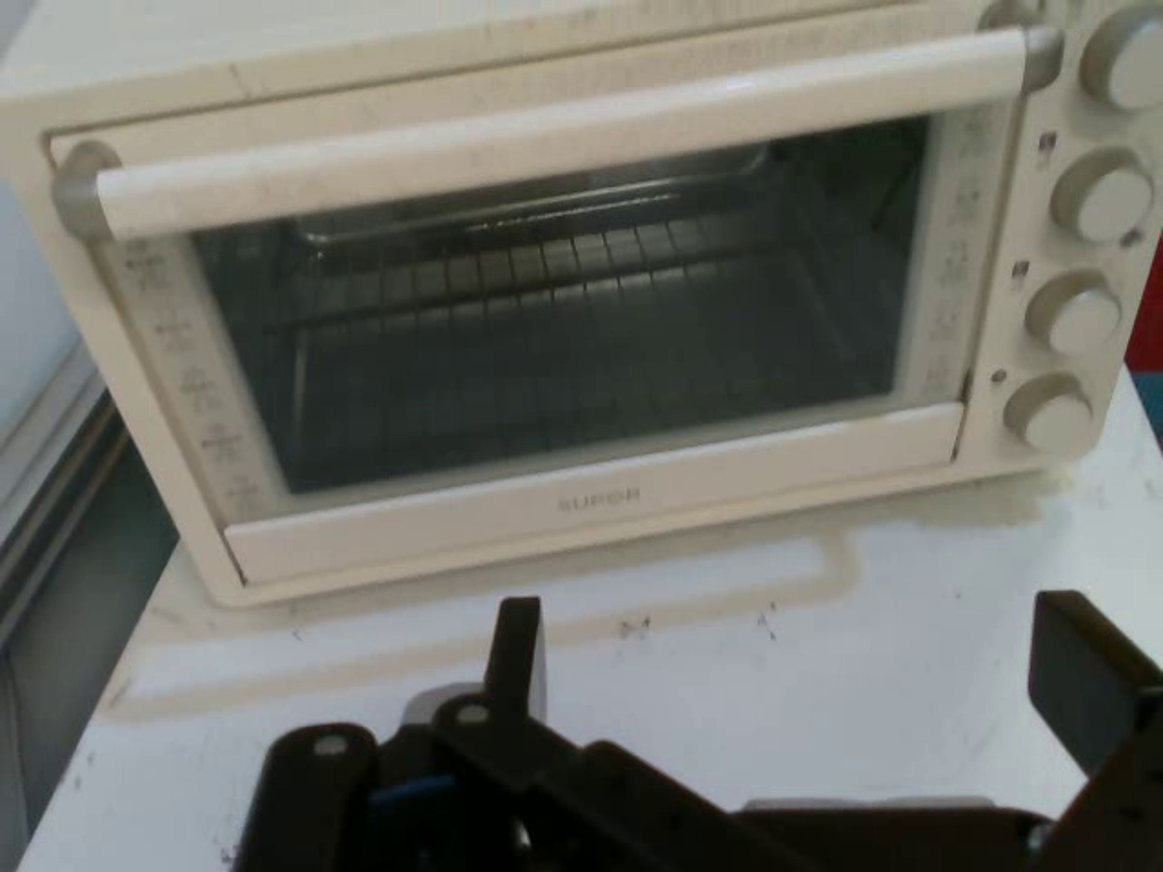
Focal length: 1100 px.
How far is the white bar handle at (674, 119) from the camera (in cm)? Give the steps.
Physical span ≈ 36.8 cm
Opposite edges: (57, 197), (1056, 72)
Span in the image = √((1056 - 57)² + (197 - 72)²) = 1007 px
Distance = focal length × physical span / span in the image = 1100 × 36.8 / 1007 = 40.2 cm
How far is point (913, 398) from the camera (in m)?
0.58
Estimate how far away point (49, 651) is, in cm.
72.5
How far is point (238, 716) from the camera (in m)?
0.57
